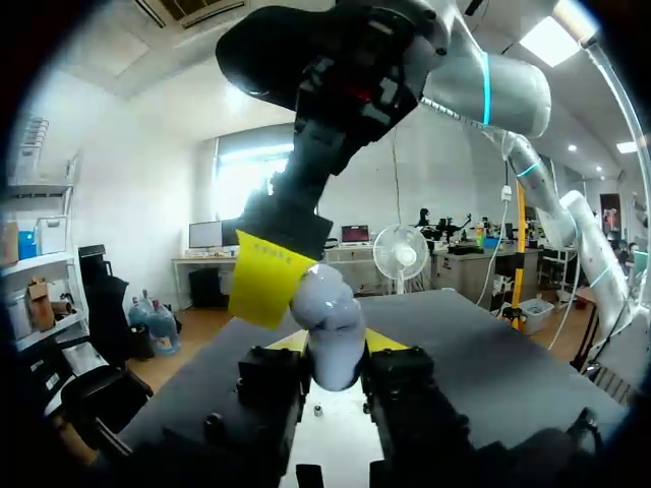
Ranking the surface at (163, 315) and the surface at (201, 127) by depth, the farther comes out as the surface at (201, 127).
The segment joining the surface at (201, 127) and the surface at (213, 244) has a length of 1.70 m.
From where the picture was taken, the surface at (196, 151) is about 2.64 m away.
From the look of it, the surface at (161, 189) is 1.99 m from the camera.
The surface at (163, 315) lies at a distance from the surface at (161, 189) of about 1.67 m.
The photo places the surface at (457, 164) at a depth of 2.63 m.
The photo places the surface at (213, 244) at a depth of 2.52 m.
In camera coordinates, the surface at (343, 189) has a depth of 2.80 m.
